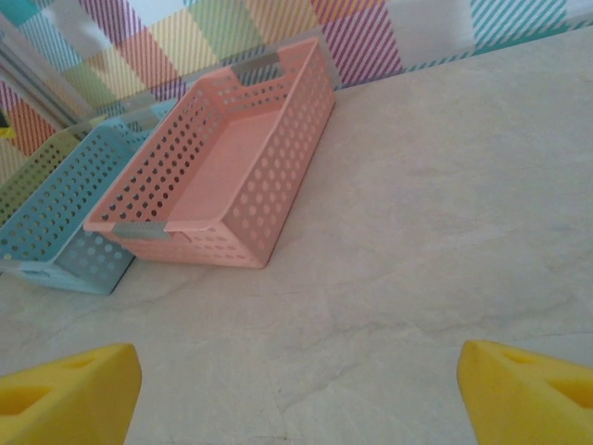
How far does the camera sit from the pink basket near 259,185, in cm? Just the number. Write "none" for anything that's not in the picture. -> 33.0
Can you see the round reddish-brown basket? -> nope
